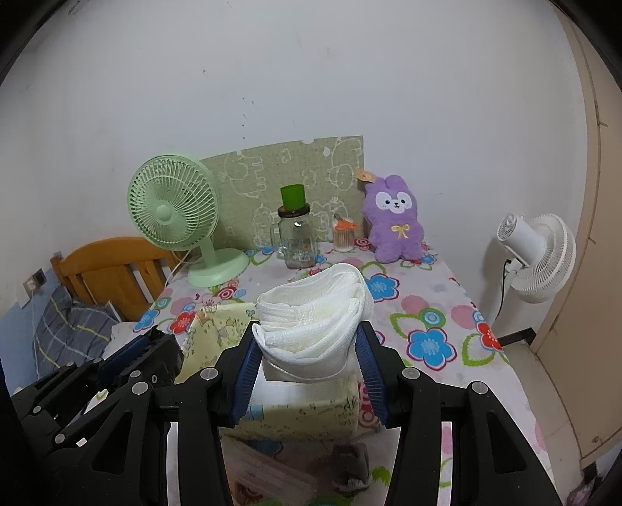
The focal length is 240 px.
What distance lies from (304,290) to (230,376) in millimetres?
62

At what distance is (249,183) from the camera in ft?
1.960

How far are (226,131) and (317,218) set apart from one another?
34.2 cm

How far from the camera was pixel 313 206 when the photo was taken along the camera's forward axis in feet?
2.053

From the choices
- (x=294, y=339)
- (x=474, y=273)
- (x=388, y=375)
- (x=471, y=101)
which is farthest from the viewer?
(x=474, y=273)

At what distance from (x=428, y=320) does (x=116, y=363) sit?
411 millimetres

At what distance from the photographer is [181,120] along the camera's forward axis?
0.495m

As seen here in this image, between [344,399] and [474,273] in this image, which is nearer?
[344,399]

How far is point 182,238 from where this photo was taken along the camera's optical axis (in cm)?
44.1

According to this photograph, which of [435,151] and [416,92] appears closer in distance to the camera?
[416,92]

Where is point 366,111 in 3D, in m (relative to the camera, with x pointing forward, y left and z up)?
(0.491, -0.142, 0.383)

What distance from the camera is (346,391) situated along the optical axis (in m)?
0.184

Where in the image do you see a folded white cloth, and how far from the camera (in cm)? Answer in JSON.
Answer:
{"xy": [311, 315], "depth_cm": 11.5}

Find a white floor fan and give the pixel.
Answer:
[540, 257]

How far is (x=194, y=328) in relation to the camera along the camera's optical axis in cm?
27.6

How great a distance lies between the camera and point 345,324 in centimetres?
11.0

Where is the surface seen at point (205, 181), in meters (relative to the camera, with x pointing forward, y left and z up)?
(0.403, 0.195, 0.160)

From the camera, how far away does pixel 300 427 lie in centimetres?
19.5

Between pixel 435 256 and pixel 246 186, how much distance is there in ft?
1.698
